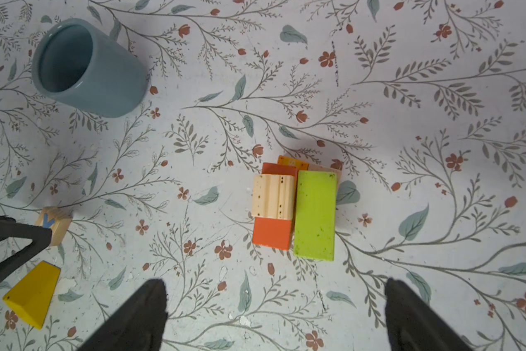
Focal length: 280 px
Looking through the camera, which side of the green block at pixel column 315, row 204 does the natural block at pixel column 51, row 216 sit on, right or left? Left.
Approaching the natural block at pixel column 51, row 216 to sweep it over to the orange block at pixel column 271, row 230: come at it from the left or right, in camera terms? Left.
